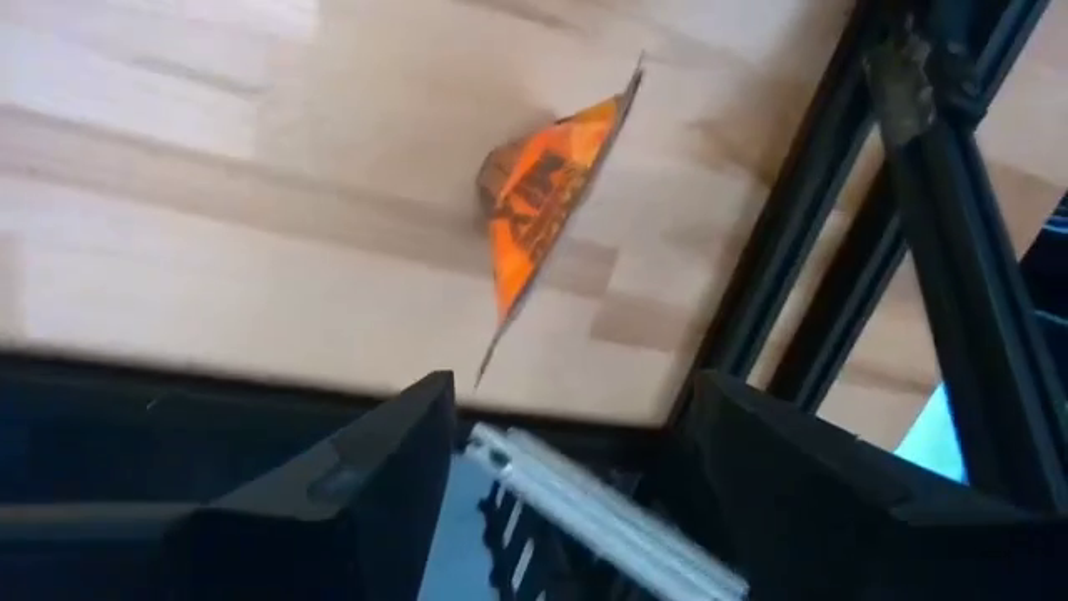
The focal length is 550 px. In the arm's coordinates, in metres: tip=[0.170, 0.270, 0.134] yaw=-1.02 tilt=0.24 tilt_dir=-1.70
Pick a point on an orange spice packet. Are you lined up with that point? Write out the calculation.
Orange spice packet: at (539, 169)
Where the gripper would land: (523, 247)
Offset right in the image: about 0.010 m
Offset up in the image: about 0.017 m
Image right, in the arm's axes = (cos(yaw), sin(yaw)) = (cos(-1.02), sin(-1.02)) = (0.523, -0.852)
Image up, in the arm's axes = (-sin(yaw), cos(yaw)) = (0.852, 0.523)
Move = offset right * image right + offset up * image up = 0.010 * (0.523, -0.852) + 0.017 * (0.852, 0.523) = (0.020, 0.000) m
Goal = tip + move = (0.170, 0.270) + (0.020, 0.000) = (0.190, 0.270) m
Length of the move = sqrt(0.020^2 + 0.000^2) = 0.02000 m
Lined up (within 0.02 m)? 0.02000 >= 0.02, so no
